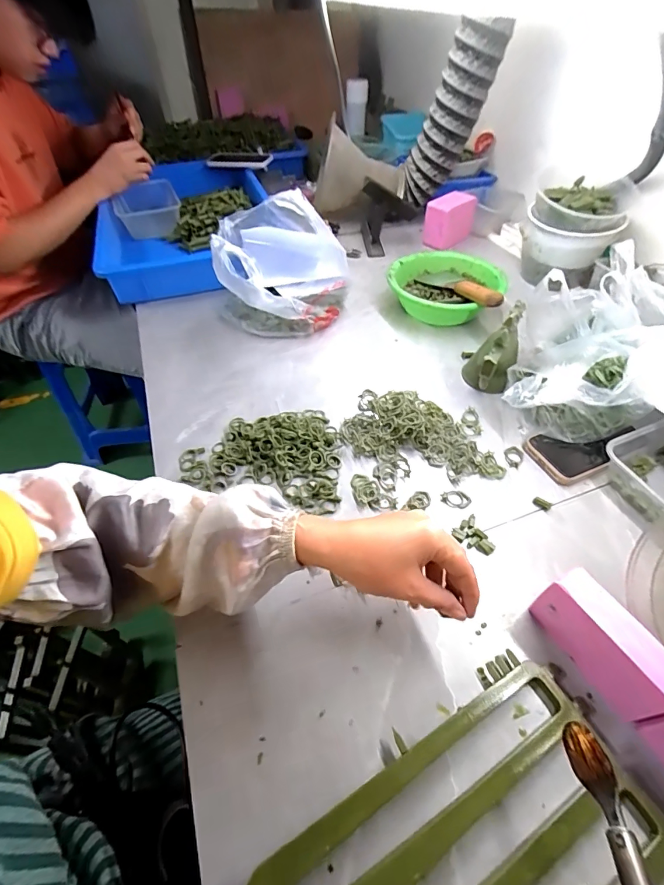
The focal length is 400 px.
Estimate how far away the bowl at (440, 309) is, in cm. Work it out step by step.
Edge pixels: (387, 282), (508, 283)
Real size ≈ 22.2 cm
Size in the image = √((508 − 387)² + (283 − 282)²) = 121 px
Distance = focal length × real size / size in the image = 400 × 22.2 / 121 = 73.4 cm
